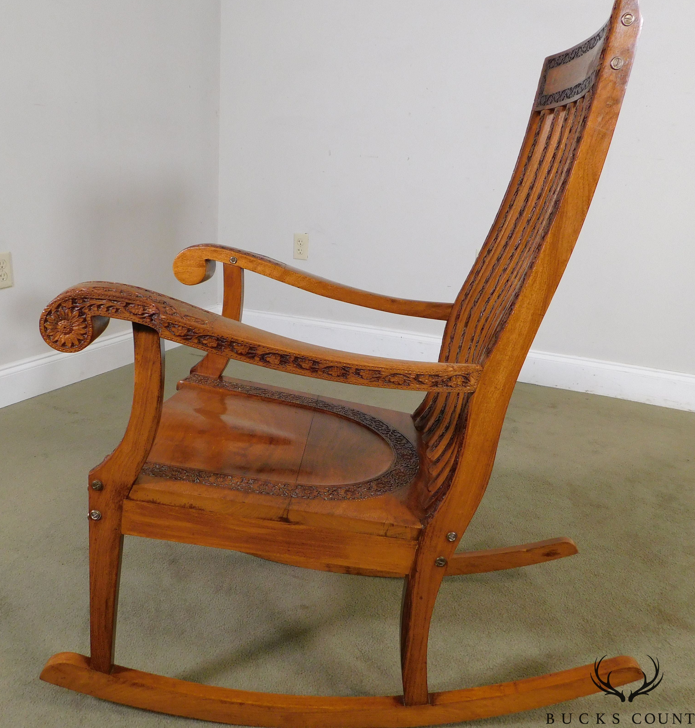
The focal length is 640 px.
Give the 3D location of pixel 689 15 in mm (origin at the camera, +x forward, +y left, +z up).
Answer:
(2097, -1111, 1132)

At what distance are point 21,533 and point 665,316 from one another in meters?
2.17

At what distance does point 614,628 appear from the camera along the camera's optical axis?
1174 mm

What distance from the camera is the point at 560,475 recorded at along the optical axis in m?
1.77

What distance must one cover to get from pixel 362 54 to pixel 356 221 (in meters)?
0.61

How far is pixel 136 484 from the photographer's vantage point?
81 cm

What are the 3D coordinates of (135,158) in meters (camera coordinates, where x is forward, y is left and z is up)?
(2.21, 0.73, 0.71)

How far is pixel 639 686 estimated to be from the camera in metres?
1.04

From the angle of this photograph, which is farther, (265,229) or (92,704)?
(265,229)

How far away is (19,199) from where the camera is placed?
1.83 m

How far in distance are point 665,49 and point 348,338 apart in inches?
59.3

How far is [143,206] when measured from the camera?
229cm

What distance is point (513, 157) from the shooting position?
7.67 feet

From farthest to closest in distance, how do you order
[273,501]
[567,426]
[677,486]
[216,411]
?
[567,426] → [677,486] → [216,411] → [273,501]

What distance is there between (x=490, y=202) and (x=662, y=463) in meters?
1.10

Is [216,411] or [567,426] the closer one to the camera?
[216,411]

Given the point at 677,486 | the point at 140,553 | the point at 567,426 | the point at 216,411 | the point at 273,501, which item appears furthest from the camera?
the point at 567,426

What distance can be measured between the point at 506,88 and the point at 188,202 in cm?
127

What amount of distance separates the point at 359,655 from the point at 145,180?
182 cm

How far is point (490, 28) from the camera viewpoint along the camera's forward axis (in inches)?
89.1

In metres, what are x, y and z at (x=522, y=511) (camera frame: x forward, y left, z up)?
(1.56, -0.42, -0.36)

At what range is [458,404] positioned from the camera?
3.15 ft

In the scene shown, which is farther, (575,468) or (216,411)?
(575,468)
